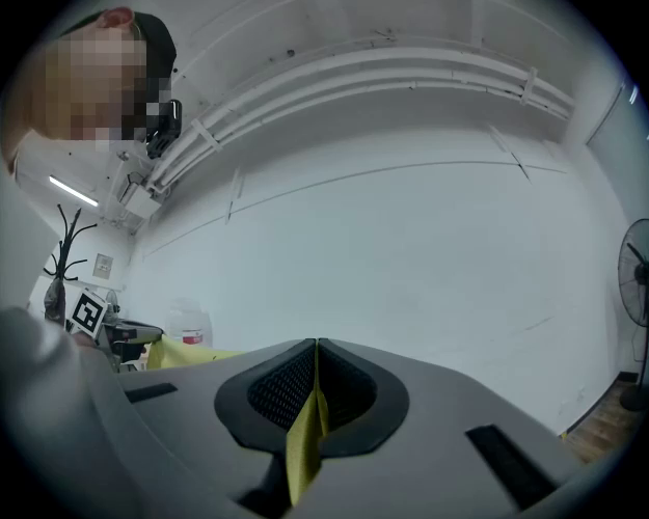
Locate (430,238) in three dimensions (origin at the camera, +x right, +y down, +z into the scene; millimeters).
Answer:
(531, -107, 698)

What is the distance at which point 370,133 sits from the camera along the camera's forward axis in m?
1.053

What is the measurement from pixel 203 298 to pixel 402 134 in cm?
201.7

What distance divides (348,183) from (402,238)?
492 millimetres

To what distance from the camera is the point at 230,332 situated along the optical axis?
2.859ft

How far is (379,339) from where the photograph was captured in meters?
0.637

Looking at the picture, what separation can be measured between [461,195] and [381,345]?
36.38 inches

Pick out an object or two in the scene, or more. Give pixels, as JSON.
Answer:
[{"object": "tablecloth", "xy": [306, 429]}, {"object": "coat rack", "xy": [62, 257]}, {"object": "fan", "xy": [639, 274]}]

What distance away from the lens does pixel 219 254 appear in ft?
3.594

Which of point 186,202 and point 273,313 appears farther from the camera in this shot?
point 186,202

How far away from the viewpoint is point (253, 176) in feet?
4.244

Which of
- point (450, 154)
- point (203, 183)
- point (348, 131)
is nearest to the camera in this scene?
point (450, 154)

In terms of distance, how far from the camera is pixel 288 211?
1011mm

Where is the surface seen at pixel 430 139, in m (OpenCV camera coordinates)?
(0.794, -0.900, 0.875)

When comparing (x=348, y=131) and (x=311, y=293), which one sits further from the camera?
(x=348, y=131)

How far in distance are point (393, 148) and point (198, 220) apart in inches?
74.85

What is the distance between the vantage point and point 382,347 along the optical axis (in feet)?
2.045

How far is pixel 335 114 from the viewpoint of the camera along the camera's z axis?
128.8 cm
